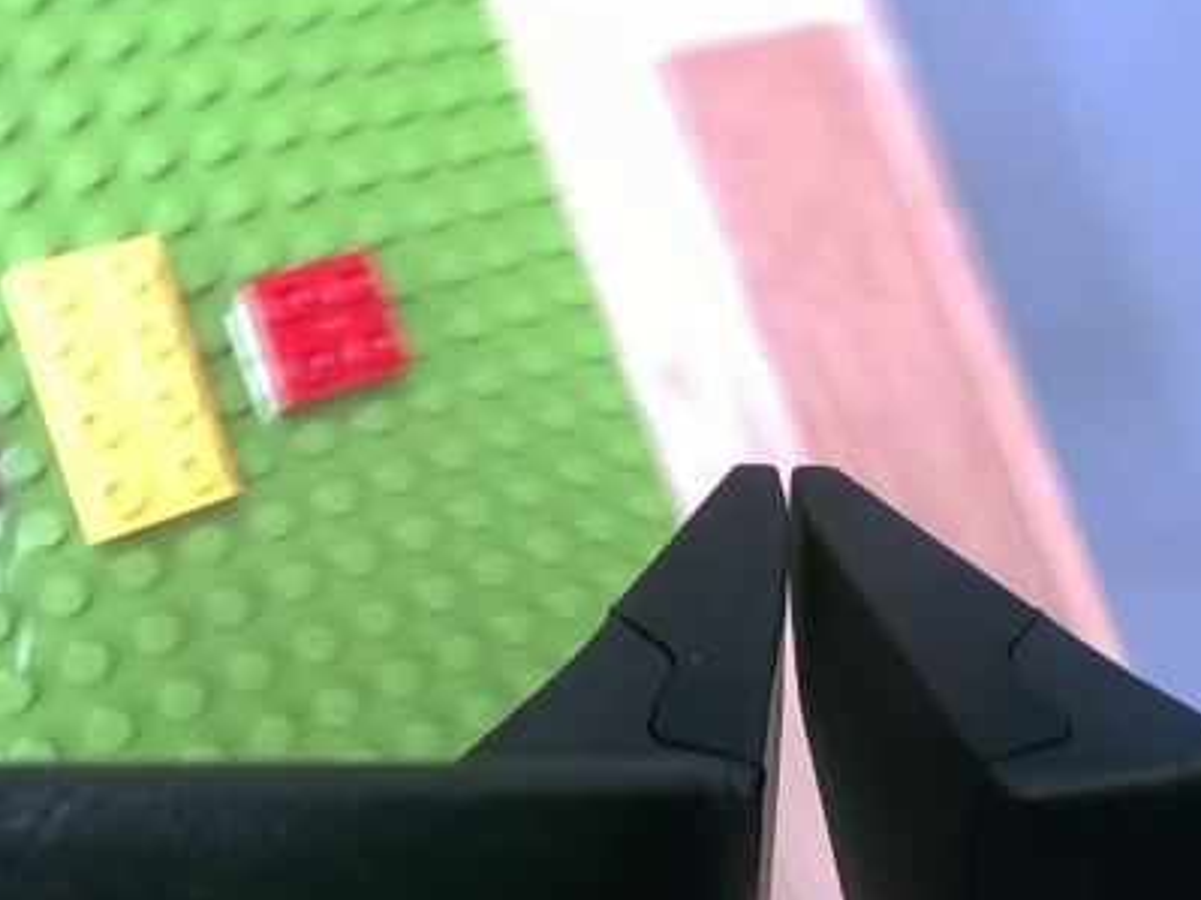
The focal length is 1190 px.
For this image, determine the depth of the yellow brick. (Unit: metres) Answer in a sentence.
Its depth is about 0.274 m.
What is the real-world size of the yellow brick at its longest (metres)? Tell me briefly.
About 0.064 m, I think.
